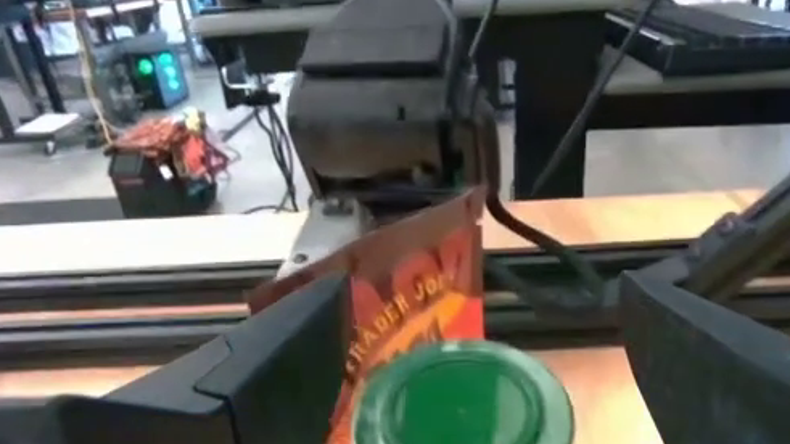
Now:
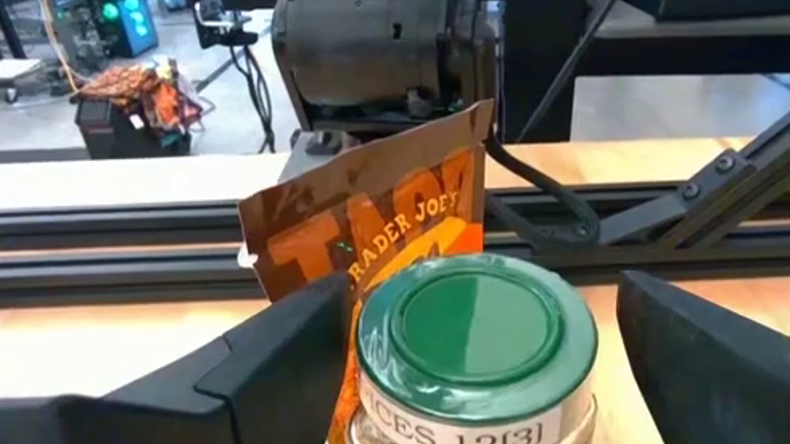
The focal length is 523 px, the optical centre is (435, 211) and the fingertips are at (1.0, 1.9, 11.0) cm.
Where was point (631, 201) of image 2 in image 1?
[639, 261]
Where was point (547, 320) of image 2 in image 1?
[528, 409]
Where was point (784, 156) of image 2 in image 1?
[786, 219]
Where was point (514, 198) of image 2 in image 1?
[518, 259]
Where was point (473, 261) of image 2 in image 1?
[464, 349]
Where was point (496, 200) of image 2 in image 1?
[499, 262]
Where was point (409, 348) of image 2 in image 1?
[401, 438]
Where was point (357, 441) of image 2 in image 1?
out of view
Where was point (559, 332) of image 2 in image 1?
[538, 420]
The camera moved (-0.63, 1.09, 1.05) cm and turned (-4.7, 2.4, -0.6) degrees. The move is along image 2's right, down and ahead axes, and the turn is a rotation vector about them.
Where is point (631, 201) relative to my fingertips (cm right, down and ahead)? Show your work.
In image 1: (639, 261)
Lens distortion: small
Without the rotation = (639, 261) rotated by (4.7, -2.4, 0.6) degrees = (613, 219)
Parallax in x = 613 - 631 = -18 px
Pixels from centre = 613 - 435 = 178 px
Depth = (focal length × move right - pixels from centre × move ahead) / parallax = (523 × (-0.63) - 178 × 1.05) / (-18) = (-329.49 - 186.9) / (-18) = -516.39 / (-18) = 28.7 cm
Right of the camera = (x - centre x) × depth / focal length = (631 - 435) × 28.7 / 523 = 10.8 cm
Down from the camera = (y - centre y) × depth / focal length = (201 - 211) × 28.7 / 523 = -0.5 cm
From the fingertips = (right, down, depth) - fingertips = (10.8, -0.5, 28.7) - (1.0, 1.9, 11.0) = (9.8, -2.4, 17.7) cm
If I closed now, would that point be between the fingertips? no
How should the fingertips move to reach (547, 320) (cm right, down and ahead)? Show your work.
In image 1: (528, 409)
Lens distortion: small
Without the rotation = (528, 409) rotated by (4.7, -2.4, 0.6) degrees = (502, 361)
Parallax in x = 502 - 547 = -45 px
Pixels from centre = 502 - 435 = 67 px
Depth = (focal length × move right - pixels from centre × move ahead) / parallax = (523 × (-0.63) - 67 × 1.05) / (-45) = (-329.49 - 70.35) / (-45) = -399.84 / (-45) = 8.9 cm
Right of the camera = (x - centre x) × depth / focal length = (547 - 435) × 8.9 / 523 = 1.9 cm
Down from the camera = (y - centre y) × depth / focal length = (320 - 211) × 8.9 / 523 = 1.9 cm
From the fingertips = (right, down, depth) - fingertips = (1.9, 1.9, 8.9) - (1.0, 1.9, 11.0) = (0.9, 0.0, -2.1) cm
If I closed now, would that point be between the fingertips? yes
